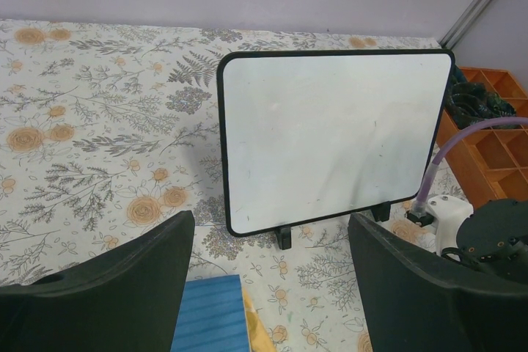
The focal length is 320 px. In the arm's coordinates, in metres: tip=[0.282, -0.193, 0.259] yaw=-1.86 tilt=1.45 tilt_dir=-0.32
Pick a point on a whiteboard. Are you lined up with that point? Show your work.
Whiteboard: pixel (331, 113)
Going straight down, the gripper lands at: (224, 308)
Gap right in the image: about 0.091 m
Gap up in the image: about 0.191 m
Image right, in the arm's axes = (cos(yaw), sin(yaw)) = (cos(-1.86), sin(-1.86)) = (-0.285, -0.958)
Image up, in the arm's axes = (-sin(yaw), cos(yaw)) = (0.958, -0.285)
Move = gap right * image right + gap up * image up = 0.091 * (-0.285, -0.958) + 0.191 * (0.958, -0.285) = (0.157, -0.142) m
Target = tip + move = (0.282, -0.193) + (0.157, -0.142) = (0.439, -0.335) m
Distance to move = sqrt(0.157^2 + (-0.142)^2) = 0.212 m
Lined up (within 0.02 m)? 0.212 >= 0.02, so no
